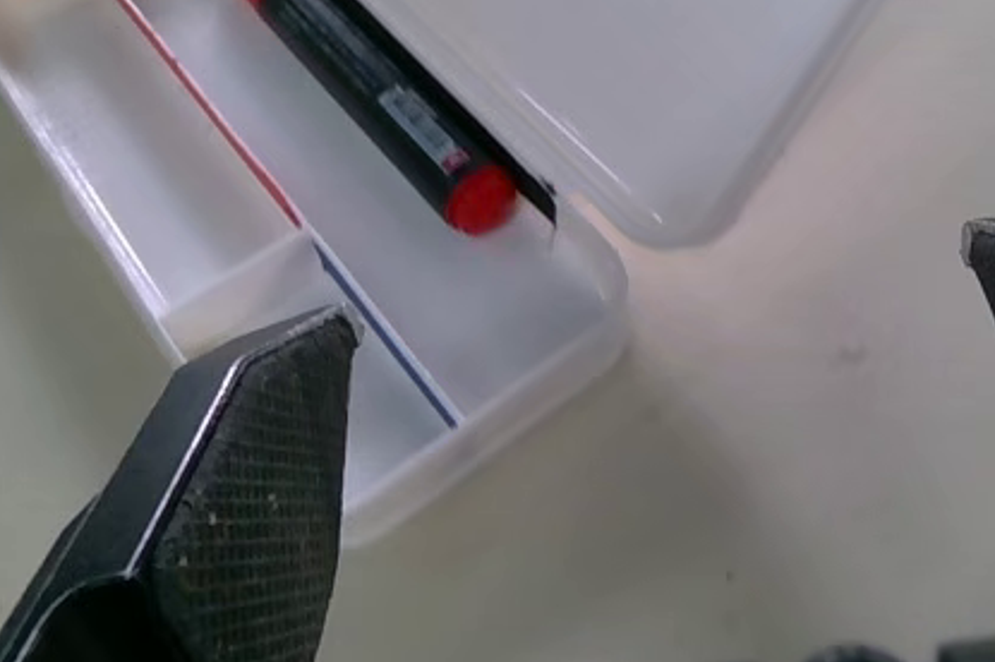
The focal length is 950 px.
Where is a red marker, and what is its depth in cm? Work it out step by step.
Pixel: (439, 159)
Edge pixels: (340, 101), (386, 55)
Size in pixels = sqrt((386 - 340)^2 + (101 - 55)^2) = 65 px
Real size ≈ 1.6 cm
Depth = focal length * real size / size in pixels = 950 * 1.6 / 65 = 23.4 cm
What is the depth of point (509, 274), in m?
0.219
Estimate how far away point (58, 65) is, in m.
0.248
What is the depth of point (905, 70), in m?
0.261
